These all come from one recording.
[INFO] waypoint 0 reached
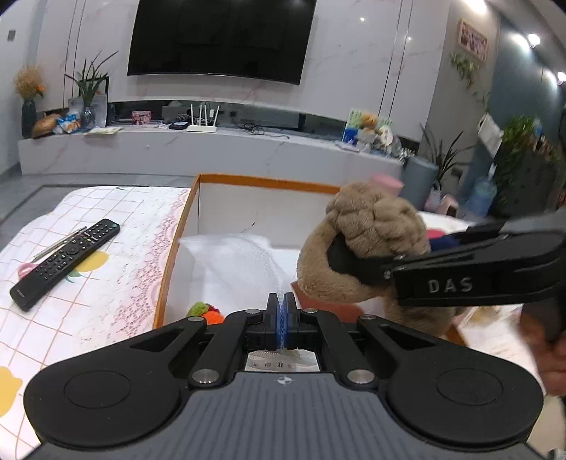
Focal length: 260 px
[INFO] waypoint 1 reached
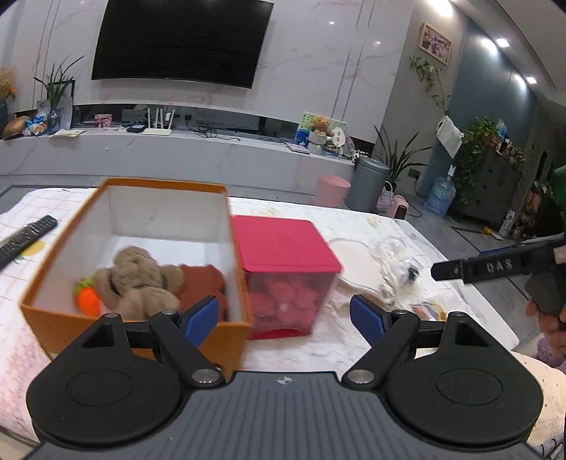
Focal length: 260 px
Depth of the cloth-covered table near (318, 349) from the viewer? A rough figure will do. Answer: ~33 cm
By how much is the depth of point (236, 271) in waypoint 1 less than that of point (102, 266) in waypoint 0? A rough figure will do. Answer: 6 cm
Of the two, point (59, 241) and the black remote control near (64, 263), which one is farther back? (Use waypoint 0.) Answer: Point (59, 241)
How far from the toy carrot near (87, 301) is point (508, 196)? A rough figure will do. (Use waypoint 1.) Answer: ~394 cm
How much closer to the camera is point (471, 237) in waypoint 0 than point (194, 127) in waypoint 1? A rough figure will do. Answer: 155 cm
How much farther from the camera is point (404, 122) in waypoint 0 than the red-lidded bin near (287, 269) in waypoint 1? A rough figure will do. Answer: 158 cm
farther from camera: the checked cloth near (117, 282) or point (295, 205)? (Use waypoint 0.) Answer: Point (295, 205)
